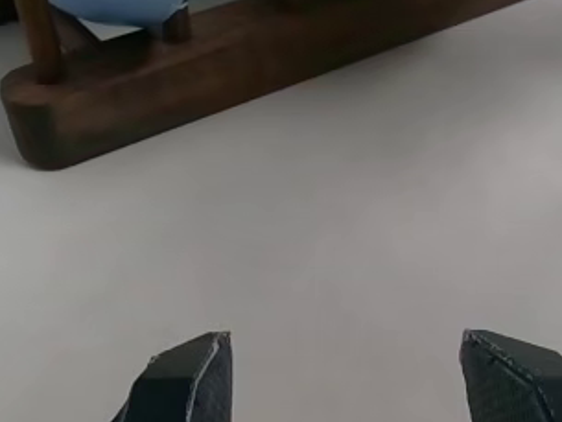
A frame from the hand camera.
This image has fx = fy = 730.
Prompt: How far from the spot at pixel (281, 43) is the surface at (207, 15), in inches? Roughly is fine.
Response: About 1 in

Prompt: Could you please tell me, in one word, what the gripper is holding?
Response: Nothing

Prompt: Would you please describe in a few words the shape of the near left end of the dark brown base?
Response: Blocky with rounded corners

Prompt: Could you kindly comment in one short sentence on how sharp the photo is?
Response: The photo is rather soft and slightly blurry, with little fine detail.

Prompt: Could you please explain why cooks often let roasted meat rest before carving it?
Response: Resting helps the meat hold on to more of its juices when it is cut.

